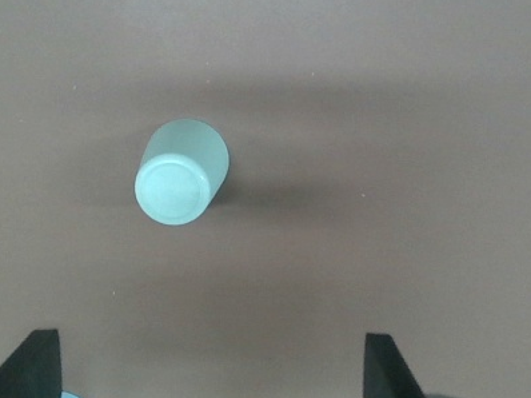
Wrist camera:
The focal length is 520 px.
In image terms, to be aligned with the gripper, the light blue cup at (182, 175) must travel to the right.
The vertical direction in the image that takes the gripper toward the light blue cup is up.
